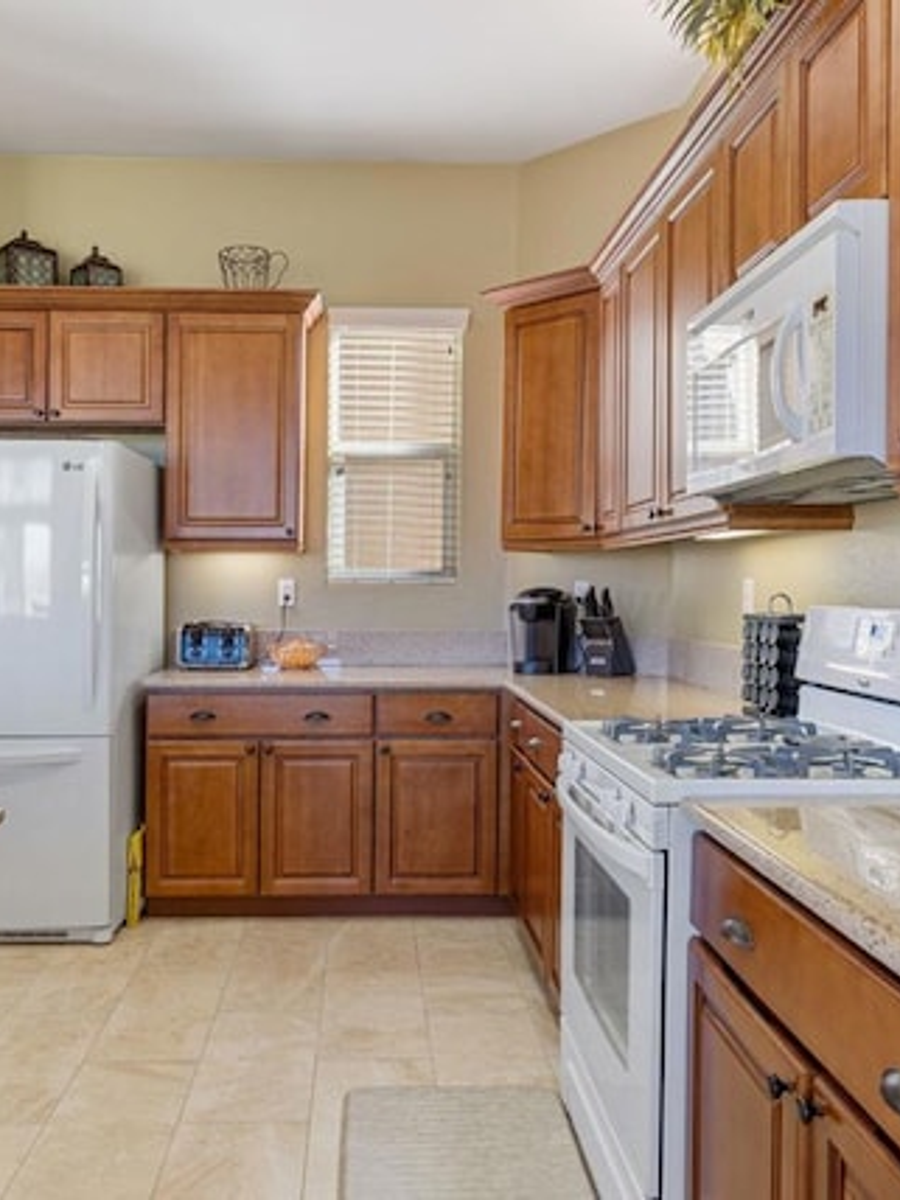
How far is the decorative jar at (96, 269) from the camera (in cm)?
402.0
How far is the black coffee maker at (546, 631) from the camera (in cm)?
387.5
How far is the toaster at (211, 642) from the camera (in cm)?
401.6
